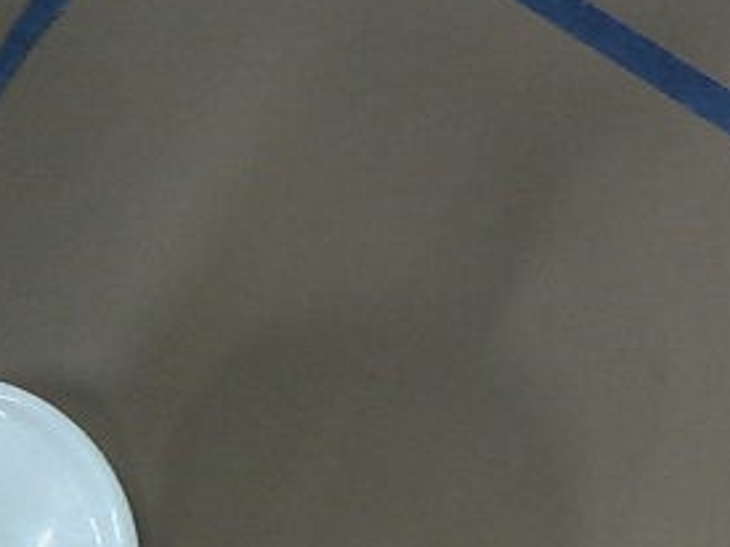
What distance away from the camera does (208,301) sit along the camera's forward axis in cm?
34.5

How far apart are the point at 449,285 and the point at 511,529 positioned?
67 mm

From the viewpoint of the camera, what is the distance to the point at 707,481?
30.9 centimetres

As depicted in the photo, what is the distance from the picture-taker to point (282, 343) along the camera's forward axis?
33.9 cm

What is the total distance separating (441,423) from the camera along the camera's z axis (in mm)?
327

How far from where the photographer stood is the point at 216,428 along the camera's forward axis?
13.42 inches

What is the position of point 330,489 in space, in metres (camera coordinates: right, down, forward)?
(-0.009, 0.058, 0.332)

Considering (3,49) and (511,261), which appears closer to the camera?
(511,261)

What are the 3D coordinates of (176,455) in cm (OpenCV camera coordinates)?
(-5.1, 5.0, 34.3)

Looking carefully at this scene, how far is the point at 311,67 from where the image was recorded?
0.34 metres

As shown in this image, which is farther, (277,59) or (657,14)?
(277,59)

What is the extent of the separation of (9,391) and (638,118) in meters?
0.18

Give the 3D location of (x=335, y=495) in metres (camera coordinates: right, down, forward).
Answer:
(-0.008, 0.060, 0.331)

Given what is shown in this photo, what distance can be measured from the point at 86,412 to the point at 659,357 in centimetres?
15.8

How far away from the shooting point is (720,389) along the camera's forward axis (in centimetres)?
31.1

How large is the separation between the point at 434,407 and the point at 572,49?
0.10 meters

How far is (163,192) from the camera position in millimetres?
351

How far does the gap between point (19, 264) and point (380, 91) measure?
11.2 centimetres

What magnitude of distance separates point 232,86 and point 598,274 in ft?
0.37

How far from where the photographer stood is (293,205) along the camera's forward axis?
0.34 meters
